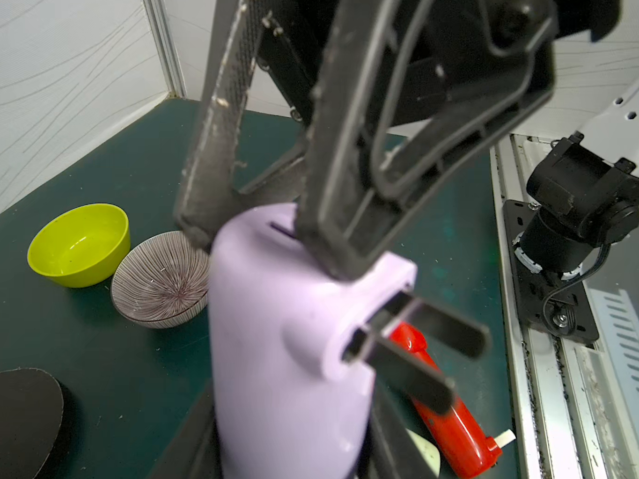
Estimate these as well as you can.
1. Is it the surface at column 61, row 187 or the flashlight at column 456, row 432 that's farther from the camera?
the surface at column 61, row 187
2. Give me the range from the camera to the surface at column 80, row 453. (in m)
~0.268 metres
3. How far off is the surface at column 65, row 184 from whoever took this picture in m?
~0.497 metres
